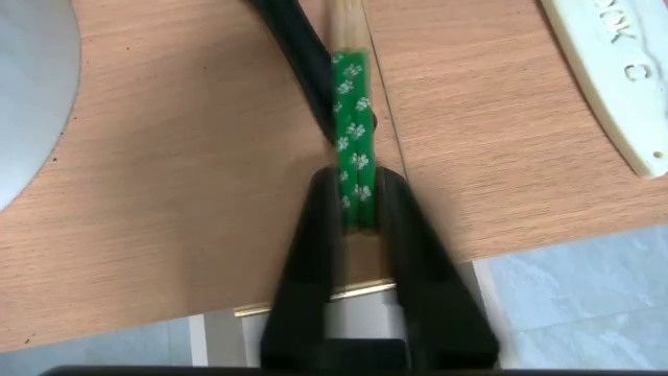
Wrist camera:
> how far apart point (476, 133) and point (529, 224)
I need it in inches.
1.8 inches
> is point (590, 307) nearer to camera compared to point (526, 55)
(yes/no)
no
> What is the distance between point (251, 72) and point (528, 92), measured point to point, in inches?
5.2 inches
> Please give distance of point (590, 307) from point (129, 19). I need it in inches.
41.0 inches
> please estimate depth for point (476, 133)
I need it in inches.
6.1 inches
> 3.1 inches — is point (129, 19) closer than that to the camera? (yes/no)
no
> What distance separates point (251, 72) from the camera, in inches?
6.6 inches
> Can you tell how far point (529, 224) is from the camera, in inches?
5.7 inches
